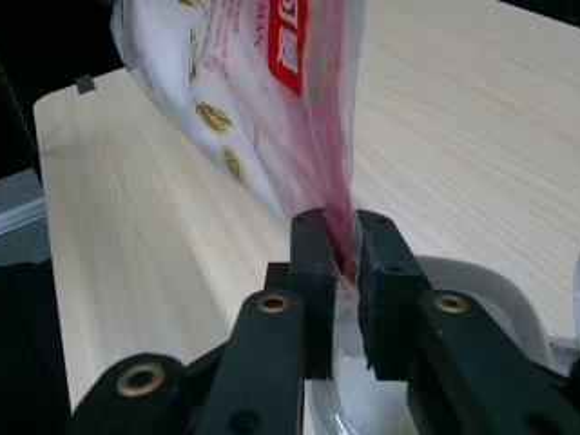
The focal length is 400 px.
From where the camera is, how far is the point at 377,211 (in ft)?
0.993

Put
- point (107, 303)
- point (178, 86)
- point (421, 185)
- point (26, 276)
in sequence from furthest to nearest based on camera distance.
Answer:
point (26, 276)
point (421, 185)
point (107, 303)
point (178, 86)

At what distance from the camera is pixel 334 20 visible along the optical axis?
8.2 cm

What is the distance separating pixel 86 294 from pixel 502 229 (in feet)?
0.999

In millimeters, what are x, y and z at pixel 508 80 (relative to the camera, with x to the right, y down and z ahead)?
(223, -140, 392)

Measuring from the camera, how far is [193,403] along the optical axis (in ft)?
0.210

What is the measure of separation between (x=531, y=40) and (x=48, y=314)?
0.585 metres

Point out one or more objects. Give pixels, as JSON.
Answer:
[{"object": "pink film", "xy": [341, 238]}]

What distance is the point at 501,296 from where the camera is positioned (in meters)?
0.137

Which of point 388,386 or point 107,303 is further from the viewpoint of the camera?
point 107,303

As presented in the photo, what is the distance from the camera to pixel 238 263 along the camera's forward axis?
0.949 ft

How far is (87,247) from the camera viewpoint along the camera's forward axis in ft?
1.056

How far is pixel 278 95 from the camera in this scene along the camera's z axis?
11.7 centimetres

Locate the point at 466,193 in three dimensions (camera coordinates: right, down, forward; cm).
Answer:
(13.8, -1.9, 30.2)

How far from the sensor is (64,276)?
30.6 centimetres

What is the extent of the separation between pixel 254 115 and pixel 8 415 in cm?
32.8

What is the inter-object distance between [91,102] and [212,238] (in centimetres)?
29.5

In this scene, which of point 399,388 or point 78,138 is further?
point 78,138
